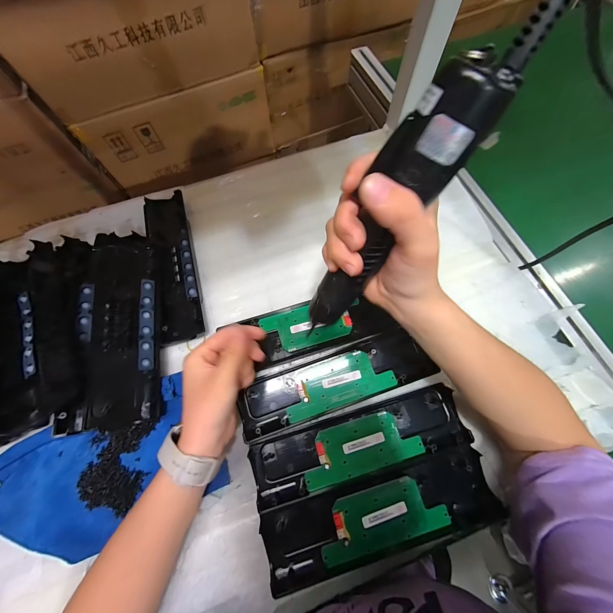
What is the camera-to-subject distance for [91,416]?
276 mm

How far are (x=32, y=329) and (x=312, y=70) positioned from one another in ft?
3.260

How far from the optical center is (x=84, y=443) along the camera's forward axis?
313 mm

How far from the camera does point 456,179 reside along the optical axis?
0.439 m

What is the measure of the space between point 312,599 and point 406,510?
13.0 cm

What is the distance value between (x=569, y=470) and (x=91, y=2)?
1043mm

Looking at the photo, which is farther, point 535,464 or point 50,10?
point 50,10

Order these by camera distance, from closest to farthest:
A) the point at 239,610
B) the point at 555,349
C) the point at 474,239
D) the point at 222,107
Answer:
the point at 239,610
the point at 555,349
the point at 474,239
the point at 222,107

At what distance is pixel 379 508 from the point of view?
0.280 m

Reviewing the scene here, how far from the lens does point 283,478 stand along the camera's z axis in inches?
11.69

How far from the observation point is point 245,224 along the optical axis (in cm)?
43.2

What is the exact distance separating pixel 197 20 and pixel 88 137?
410 mm

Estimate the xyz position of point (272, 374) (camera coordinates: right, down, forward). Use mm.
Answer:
(-43, 88, 337)

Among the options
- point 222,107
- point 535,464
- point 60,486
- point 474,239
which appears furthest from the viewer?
point 222,107

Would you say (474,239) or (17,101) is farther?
(17,101)

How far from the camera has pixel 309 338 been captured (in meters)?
0.346

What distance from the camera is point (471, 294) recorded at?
386mm

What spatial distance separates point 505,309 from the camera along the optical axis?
0.362m

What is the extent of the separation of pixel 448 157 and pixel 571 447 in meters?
0.271

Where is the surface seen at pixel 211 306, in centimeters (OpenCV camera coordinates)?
(-13.7, 0.0, 37.5)

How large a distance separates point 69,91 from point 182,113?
254 millimetres

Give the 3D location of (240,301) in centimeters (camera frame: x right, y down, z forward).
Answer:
(-9.5, -0.8, 37.7)

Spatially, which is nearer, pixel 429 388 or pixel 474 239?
pixel 429 388
